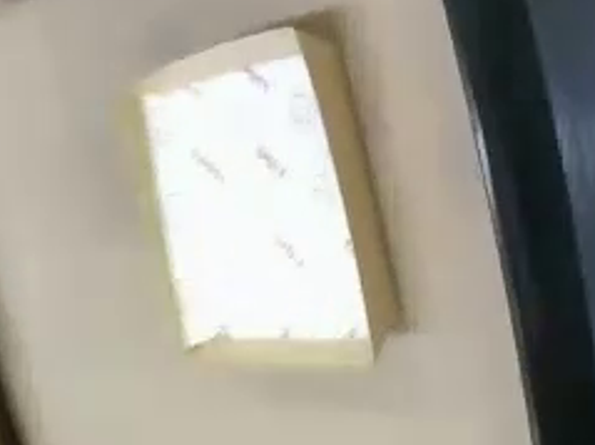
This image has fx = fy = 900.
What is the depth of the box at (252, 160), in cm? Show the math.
Physical size ≈ 15.3 cm
Edge pixels: (224, 42), (303, 366)
Apparent size = √((303 − 224)² + (366 − 42)²) = 333 px
Distance from the camera = focal length × physical size / apparent size = 900 × 15.3 / 333 = 41.4 cm
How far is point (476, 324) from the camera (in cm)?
36.1
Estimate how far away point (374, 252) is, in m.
0.373
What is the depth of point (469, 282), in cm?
35.6
